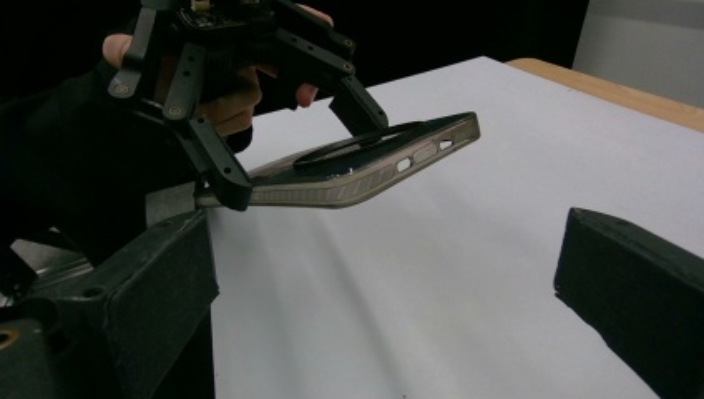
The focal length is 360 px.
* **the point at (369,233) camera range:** 12.5 inches
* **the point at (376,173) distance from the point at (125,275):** 2.8 inches
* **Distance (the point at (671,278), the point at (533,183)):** 11.9 inches
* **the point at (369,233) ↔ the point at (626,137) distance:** 11.9 inches
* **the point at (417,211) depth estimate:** 13.1 inches
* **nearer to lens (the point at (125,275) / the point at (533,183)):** The point at (125,275)
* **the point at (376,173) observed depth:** 4.3 inches
